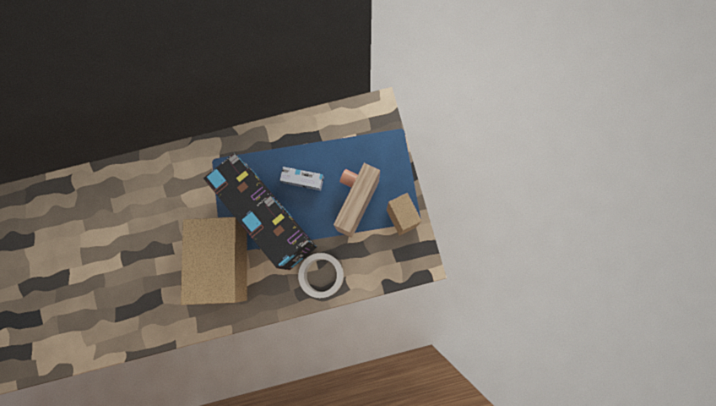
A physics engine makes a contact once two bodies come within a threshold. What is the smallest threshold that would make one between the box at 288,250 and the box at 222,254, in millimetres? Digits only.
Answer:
7
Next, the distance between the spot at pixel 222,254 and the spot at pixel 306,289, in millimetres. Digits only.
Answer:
203
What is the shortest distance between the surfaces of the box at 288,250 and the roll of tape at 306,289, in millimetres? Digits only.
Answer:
10
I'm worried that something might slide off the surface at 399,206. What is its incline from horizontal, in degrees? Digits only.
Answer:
0
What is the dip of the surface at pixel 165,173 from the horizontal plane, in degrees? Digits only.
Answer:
0
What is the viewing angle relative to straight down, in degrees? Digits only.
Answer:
10
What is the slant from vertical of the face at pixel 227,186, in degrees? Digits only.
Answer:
90
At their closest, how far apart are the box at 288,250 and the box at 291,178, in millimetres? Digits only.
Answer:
35
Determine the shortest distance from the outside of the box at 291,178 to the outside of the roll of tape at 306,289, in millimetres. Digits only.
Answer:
156
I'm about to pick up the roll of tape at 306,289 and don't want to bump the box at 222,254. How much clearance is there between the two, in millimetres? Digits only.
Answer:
131
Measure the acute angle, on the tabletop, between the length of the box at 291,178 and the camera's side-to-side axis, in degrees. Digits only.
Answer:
12
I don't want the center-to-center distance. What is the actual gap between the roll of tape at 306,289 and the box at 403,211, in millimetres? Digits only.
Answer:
157
